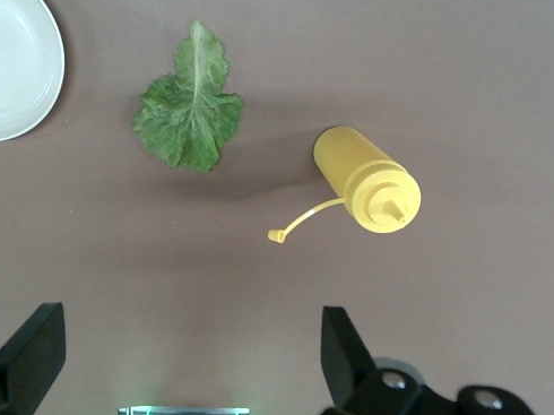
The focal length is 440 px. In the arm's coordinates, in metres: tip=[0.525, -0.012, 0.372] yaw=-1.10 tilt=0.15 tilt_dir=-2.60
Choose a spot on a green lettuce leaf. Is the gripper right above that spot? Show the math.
Green lettuce leaf: at (187, 119)
Going straight down, the gripper lands at: (210, 126)
Gap right in the image ≈ -0.026 m
Gap up in the image ≈ 0.010 m
Image right, in the arm's axes = (cos(yaw), sin(yaw)) = (cos(-1.10), sin(-1.10)) = (0.454, -0.891)
Image up, in the arm's axes = (-sin(yaw), cos(yaw)) = (0.891, 0.454)
Move = gap right · image right + gap up · image up = -0.026 · (0.454, -0.891) + 0.010 · (0.891, 0.454) = (-0.003, 0.028) m
New position = tip + move = (0.525, -0.012) + (-0.003, 0.028) = (0.522, 0.016) m
Distance to move = √((-0.003)² + 0.028²) = 0.028 m
Lined up (within 0.02 m)? 0.028 ≥ 0.02, so no
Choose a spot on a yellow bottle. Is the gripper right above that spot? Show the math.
Yellow bottle: at (375, 189)
Going straight down, the gripper lands at: (210, 126)
Gap right in the image ≈ 0.143 m
Gap up in the image ≈ -0.027 m
Image right, in the arm's axes = (cos(yaw), sin(yaw)) = (cos(-1.10), sin(-1.10)) = (0.454, -0.891)
Image up, in the arm's axes = (-sin(yaw), cos(yaw)) = (0.891, 0.454)
Move = gap right · image right + gap up · image up = 0.143 · (0.454, -0.891) + (-0.027) · (0.891, 0.454) = (0.041, -0.140) m
New position = tip + move = (0.525, -0.012) + (0.041, -0.140) = (0.566, -0.152) m
Distance to move = √(0.041² + (-0.140)²) = 0.146 m
Lined up (within 0.02 m)? 0.146 ≥ 0.02, so no
